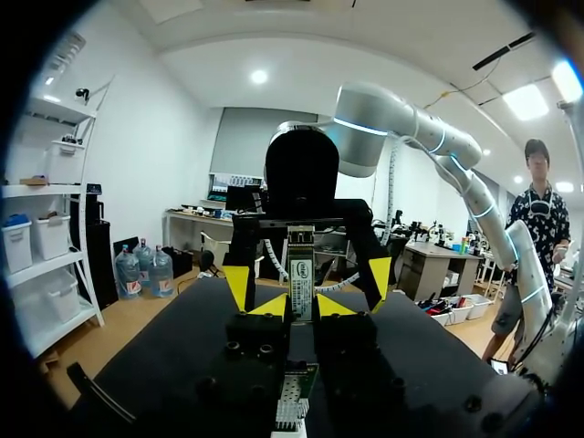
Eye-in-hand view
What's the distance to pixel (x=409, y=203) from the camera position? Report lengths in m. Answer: Somewhere near 2.81 m.
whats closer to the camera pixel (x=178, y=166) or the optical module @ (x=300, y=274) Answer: Going with the optical module @ (x=300, y=274).
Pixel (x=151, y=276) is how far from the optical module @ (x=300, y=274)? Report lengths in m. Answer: That's roughly 1.95 m.
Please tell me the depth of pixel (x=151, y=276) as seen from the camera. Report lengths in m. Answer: Pixel (x=151, y=276) sits about 1.37 m away.
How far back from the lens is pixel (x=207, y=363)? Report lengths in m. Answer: The camera is 0.22 m from pixel (x=207, y=363).
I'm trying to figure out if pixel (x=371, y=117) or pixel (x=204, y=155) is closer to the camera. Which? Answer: pixel (x=371, y=117)
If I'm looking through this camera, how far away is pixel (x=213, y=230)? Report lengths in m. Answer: About 2.90 m.
